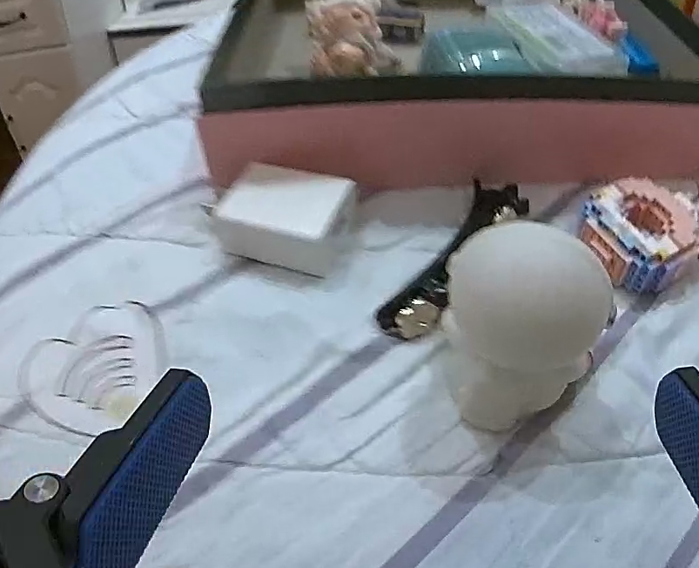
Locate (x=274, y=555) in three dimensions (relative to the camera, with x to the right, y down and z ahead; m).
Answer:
(-0.024, 0.080, 0.144)

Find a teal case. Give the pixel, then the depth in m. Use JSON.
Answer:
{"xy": [473, 51], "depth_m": 0.230}

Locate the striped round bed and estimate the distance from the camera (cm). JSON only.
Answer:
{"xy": [441, 559], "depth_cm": 14.1}

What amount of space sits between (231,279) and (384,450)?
92 millimetres

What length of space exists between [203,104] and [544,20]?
21.4cm

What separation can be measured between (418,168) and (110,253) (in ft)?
0.47

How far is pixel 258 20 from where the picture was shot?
318 mm

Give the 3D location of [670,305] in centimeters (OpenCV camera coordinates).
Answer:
(13.0, 1.2, 19.1)

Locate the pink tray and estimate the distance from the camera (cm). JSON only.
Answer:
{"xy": [477, 149], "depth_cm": 22.8}

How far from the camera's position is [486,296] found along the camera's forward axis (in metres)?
0.14

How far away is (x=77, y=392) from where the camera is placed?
0.591 feet

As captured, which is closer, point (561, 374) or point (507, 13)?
point (561, 374)

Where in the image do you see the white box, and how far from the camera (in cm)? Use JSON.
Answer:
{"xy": [289, 214], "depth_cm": 20.9}

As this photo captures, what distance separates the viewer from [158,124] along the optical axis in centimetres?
28.7

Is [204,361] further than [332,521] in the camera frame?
Yes

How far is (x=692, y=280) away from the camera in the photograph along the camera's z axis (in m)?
0.20

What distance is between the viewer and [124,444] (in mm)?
85

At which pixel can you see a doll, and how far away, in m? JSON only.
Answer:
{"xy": [341, 40], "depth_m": 0.273}

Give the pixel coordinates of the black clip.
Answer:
[441,271]

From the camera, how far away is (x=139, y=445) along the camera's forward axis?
0.09 m

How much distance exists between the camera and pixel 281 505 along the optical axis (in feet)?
0.51

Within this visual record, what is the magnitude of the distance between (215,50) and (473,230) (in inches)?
5.76

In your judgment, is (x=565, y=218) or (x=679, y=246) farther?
(x=565, y=218)
